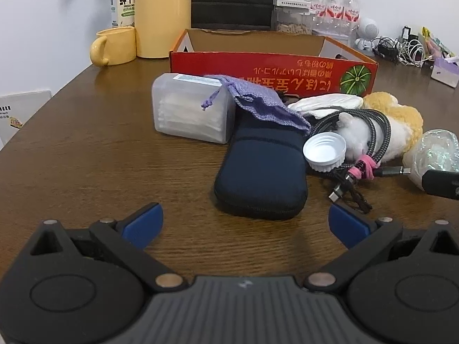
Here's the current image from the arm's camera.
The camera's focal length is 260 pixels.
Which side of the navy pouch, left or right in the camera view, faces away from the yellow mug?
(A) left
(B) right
B

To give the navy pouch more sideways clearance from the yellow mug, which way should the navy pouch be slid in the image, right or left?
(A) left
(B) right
B

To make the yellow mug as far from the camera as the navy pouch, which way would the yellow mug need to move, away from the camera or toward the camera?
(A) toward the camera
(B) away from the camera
A

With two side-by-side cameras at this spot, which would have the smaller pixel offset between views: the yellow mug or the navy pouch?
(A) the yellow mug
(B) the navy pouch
A

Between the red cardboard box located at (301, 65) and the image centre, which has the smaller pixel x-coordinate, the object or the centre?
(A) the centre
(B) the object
A

